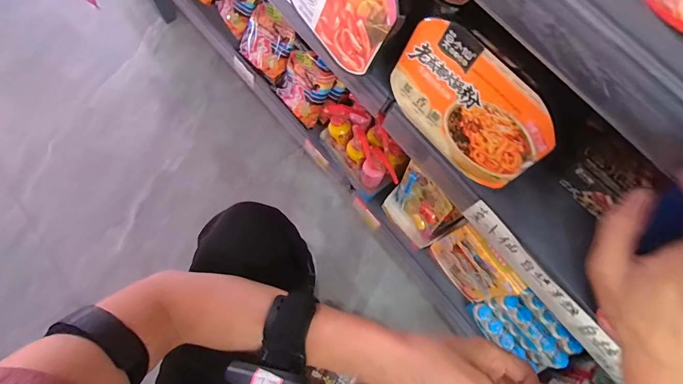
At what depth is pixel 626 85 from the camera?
21.4cm

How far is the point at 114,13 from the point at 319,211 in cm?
89.6

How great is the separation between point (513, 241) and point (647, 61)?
266 millimetres

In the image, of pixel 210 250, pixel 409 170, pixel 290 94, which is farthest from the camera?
pixel 290 94

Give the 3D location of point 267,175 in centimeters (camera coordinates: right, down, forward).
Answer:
(-17.7, -4.0, 84.6)

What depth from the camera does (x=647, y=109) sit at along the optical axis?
8.39 inches

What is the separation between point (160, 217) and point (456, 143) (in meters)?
0.659

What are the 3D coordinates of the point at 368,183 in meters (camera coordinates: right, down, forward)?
(0.050, -0.015, 0.660)

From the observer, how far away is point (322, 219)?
2.626ft

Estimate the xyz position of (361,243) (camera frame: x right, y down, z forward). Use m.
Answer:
(0.044, 0.114, 0.780)

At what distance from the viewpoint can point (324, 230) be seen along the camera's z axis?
798 mm

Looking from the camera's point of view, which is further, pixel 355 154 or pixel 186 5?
pixel 186 5

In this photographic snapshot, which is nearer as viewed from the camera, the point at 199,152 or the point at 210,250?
the point at 210,250

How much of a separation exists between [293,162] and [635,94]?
27.53 inches

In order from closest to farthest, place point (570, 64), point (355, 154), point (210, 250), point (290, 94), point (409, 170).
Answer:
point (570, 64)
point (210, 250)
point (409, 170)
point (355, 154)
point (290, 94)

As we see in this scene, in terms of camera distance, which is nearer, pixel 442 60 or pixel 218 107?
pixel 442 60

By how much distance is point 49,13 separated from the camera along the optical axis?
99.6 centimetres

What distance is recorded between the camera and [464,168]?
0.435 metres

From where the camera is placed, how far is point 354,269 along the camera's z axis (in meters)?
0.775

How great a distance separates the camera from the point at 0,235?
792 millimetres

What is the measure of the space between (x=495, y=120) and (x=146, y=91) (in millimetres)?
845

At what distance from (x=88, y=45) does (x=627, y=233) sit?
52.26 inches

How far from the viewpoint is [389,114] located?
1.597 feet
